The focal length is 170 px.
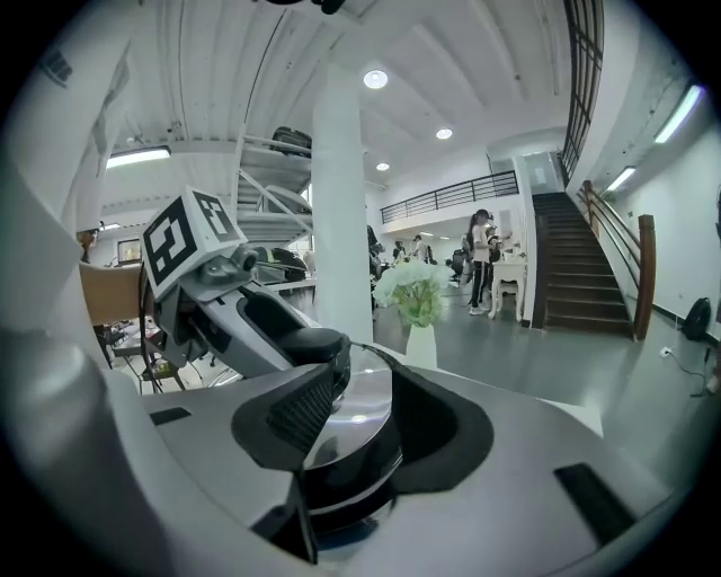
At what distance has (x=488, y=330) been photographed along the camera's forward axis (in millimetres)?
1790

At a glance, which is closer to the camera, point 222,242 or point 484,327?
point 222,242

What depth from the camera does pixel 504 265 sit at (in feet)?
6.177

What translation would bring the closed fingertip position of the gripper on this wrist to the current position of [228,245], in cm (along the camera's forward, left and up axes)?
(1.9, 11.1, 8.6)

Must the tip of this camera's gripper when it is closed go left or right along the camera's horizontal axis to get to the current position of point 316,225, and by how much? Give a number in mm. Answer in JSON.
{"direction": "left", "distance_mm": 266}

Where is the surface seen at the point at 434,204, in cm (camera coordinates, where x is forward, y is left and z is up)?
(627.8, -290.1, 315.4)

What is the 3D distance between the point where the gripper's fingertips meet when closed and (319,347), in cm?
4.4

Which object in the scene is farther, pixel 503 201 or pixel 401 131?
pixel 401 131

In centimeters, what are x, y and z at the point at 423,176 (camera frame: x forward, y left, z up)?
(635.8, -256.3, 450.4)

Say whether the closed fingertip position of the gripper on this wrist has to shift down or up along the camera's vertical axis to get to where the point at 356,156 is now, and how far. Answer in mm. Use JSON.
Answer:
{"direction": "up", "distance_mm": 833}

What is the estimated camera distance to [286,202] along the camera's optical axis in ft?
3.457

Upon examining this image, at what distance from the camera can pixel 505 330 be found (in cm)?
166.4

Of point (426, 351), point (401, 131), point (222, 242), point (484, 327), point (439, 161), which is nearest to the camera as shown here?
point (222, 242)

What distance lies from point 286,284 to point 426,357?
88.8 cm

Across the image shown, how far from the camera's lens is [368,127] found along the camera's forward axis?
4794 millimetres

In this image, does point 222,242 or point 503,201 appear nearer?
point 222,242

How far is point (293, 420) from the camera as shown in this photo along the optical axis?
67 millimetres

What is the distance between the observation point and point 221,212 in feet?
0.439

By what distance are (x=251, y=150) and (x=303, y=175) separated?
0.497 meters

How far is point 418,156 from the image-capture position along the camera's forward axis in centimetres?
610.6

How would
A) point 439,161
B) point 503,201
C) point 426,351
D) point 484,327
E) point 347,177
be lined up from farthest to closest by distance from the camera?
point 439,161 → point 503,201 → point 484,327 → point 347,177 → point 426,351

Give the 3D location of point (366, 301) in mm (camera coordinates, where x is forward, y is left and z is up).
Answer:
(1019, -24, -115)

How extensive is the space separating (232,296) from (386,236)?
26.949 ft

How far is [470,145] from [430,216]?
3.270 m

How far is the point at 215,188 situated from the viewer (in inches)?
103.42

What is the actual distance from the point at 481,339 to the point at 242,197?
290.3 cm

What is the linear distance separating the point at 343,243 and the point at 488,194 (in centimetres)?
666.5
